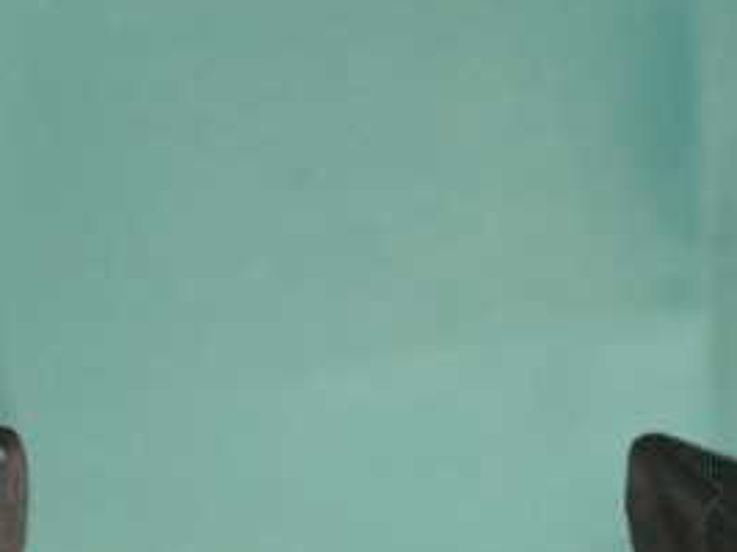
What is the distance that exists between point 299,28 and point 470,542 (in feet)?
0.451

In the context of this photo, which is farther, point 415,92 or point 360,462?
point 360,462

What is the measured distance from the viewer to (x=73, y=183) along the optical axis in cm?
38.8

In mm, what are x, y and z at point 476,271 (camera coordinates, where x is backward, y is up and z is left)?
(-410, 1, -25)

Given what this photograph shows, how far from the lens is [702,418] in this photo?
17.07 inches

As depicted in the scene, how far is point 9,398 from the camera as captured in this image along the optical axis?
0.406m

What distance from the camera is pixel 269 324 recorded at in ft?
1.338

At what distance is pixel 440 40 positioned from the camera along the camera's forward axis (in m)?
0.388

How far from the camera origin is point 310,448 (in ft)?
1.383

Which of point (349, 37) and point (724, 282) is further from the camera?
point (724, 282)

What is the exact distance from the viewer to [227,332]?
16.02 inches

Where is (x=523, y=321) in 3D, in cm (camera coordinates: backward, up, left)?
(-41.6, -1.1, -3.6)

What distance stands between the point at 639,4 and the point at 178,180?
10.8 centimetres

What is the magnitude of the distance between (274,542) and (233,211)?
8.7 centimetres

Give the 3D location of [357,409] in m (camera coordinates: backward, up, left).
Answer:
(-0.419, -0.032, 0.003)

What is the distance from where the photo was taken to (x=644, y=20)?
0.393 metres

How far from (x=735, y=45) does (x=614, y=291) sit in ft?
0.205

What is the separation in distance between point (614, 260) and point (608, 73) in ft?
0.148

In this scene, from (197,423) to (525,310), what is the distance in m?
0.082

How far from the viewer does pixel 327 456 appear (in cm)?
42.3
